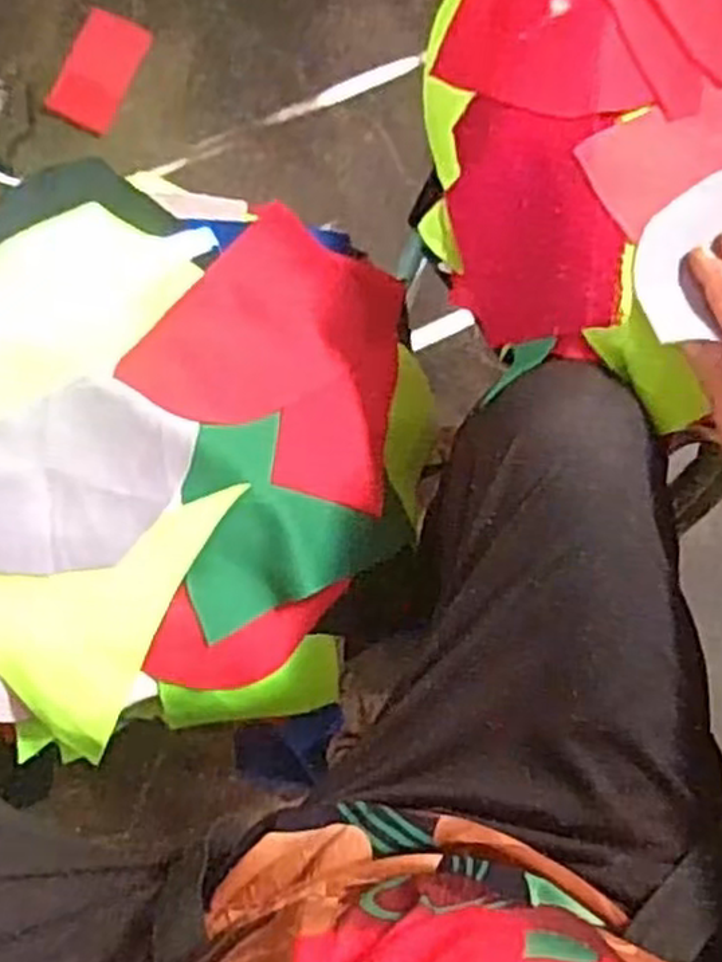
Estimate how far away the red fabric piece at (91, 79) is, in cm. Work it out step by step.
Endpoints: (126, 19), (74, 128)
Physical size ~ 12.8 cm
Size in the image = sqrt((126 - 74)**2 + (128 - 19)**2) = 121 px
Focal length ~ 950 px
Distance from the camera = focal length * physical size / size in the image = 950 * 12.8 / 121 = 100.5 cm
